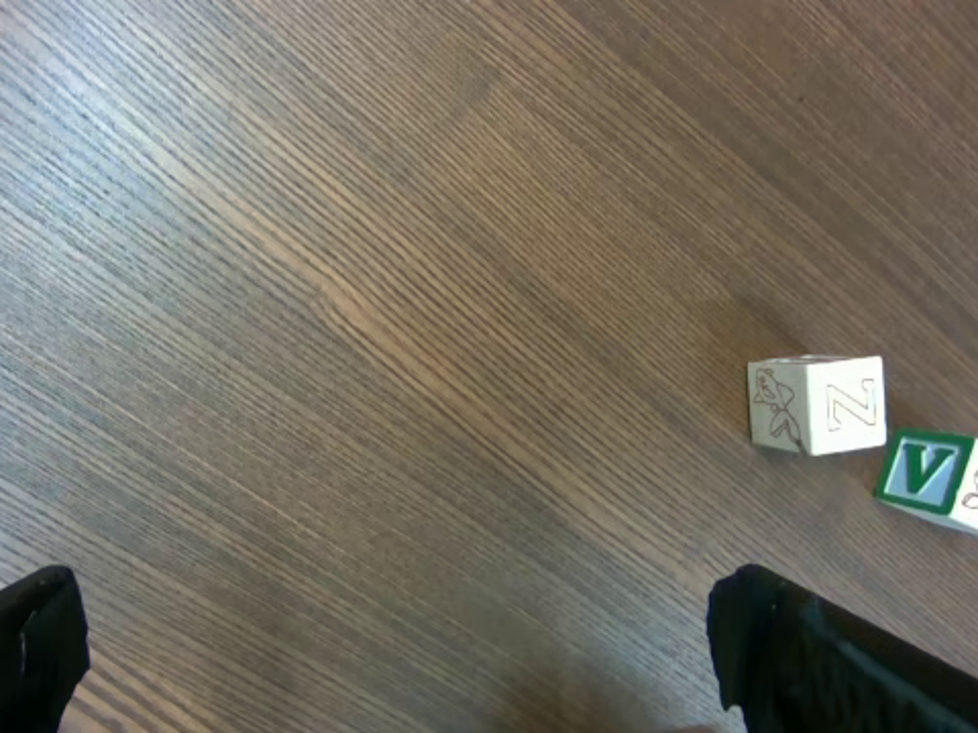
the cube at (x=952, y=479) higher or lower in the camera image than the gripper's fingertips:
higher
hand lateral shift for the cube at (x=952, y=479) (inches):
right: 7.4
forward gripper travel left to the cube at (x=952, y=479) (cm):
11.5
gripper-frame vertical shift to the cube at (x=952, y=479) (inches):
down: 2.4
